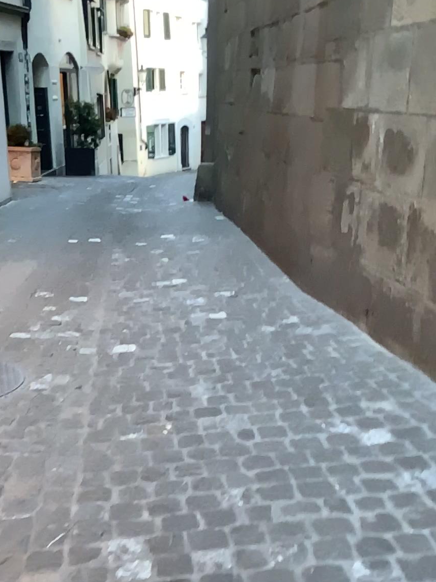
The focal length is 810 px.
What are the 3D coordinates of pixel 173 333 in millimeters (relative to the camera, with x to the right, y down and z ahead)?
(-223, 213, 4037)

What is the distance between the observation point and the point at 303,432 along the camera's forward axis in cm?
283

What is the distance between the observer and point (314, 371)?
3432 mm

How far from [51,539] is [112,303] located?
8.24 feet

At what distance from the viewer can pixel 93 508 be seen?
2358mm

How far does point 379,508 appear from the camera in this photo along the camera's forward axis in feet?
7.53

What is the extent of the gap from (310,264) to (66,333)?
1.52 meters

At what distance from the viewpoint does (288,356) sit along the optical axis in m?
3.64

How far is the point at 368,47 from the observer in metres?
3.89

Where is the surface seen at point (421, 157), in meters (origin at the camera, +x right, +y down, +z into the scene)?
(0.83, -0.54, 3.40)

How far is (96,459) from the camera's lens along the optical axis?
2.69 m

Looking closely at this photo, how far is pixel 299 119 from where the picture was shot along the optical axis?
16.3 feet

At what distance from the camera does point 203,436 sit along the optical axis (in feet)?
9.29

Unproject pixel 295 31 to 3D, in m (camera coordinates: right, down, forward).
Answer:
(0.47, -1.56, 5.04)
